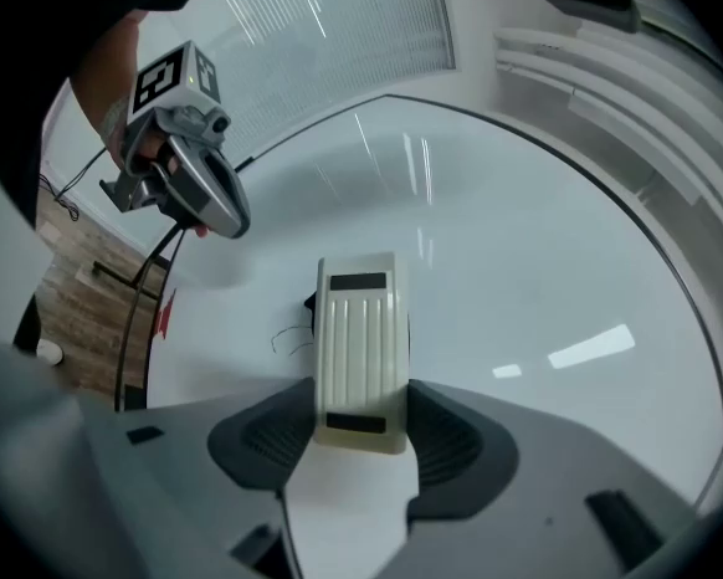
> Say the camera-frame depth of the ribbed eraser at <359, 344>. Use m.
~0.090 m
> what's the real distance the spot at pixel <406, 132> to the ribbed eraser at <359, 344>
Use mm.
~443 mm
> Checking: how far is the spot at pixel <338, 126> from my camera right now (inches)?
~18.9 in
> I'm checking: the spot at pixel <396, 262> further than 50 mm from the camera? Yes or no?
Yes
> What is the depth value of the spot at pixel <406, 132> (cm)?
~32.5 cm
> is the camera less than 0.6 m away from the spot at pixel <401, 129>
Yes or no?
Yes
